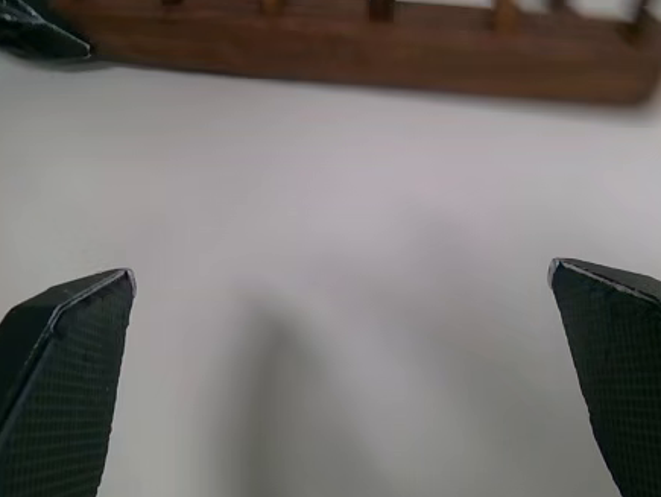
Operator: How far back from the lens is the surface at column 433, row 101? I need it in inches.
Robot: 7.7 inches
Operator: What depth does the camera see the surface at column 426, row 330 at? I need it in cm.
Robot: 14.0 centimetres
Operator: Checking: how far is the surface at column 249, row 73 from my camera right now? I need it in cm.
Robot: 21.3 centimetres
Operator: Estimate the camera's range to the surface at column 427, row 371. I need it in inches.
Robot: 5.3 inches
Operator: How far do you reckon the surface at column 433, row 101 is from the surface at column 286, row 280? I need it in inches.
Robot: 3.3 inches
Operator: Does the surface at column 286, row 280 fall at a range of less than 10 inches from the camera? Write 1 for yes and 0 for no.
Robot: 1
